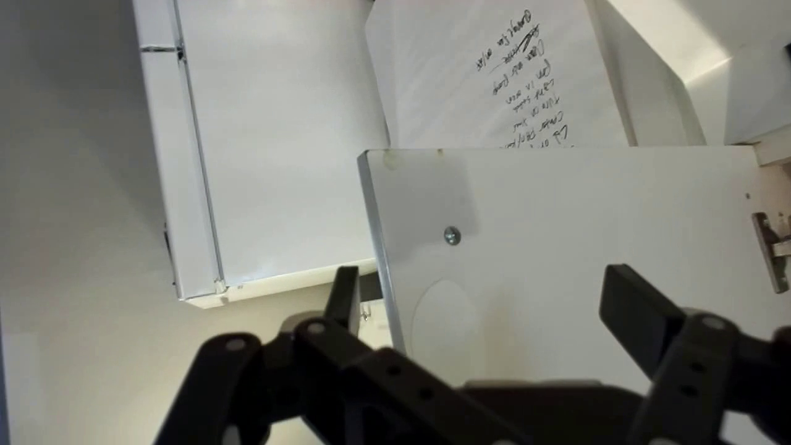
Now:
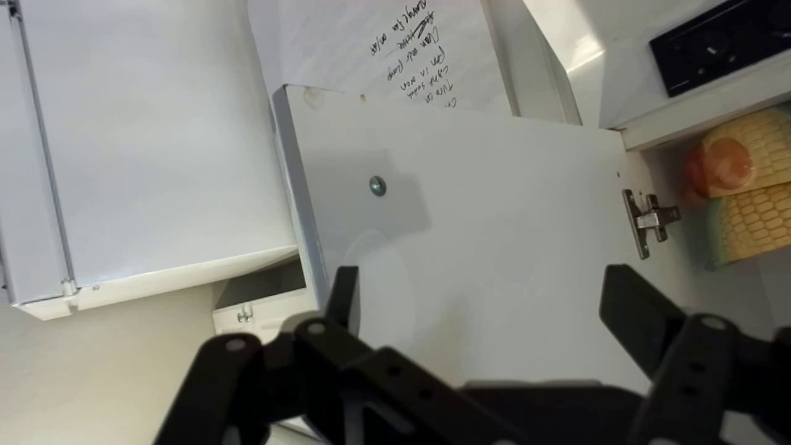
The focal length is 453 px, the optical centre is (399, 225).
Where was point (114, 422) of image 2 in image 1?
hidden
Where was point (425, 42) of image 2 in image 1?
[530, 55]
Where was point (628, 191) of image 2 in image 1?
[760, 215]
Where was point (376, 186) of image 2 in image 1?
[450, 236]
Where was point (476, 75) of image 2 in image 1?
[584, 87]
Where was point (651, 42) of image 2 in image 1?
[786, 47]
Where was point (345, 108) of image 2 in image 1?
[423, 165]
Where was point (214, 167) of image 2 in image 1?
[336, 179]
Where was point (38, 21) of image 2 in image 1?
[198, 61]
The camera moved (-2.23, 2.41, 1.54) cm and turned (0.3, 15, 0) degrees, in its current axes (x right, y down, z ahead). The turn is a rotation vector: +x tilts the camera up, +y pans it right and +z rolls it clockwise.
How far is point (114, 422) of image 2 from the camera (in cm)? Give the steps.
In image 1: hidden, so can't triangulate
Estimated depth ≈ 155.3 cm
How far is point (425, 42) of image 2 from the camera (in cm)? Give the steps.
In image 1: (530, 55)
Lens distortion: small
Without the rotation = (530, 55) rotated by (-0.3, -15, 0) degrees = (408, 64)
Parallax in y = 64 − 42 = 22 px
Pixels from centre = 64 − 225 = -161 px
Depth = (focal length × move down − pixels from centre × move ahead) ÷ parallax = (453 × 2.41 − (-161) × 1.54) ÷ 22 = (1091.73 − (-247.94)) ÷ 22 = 1339.67 ÷ 22 = 60.9 cm
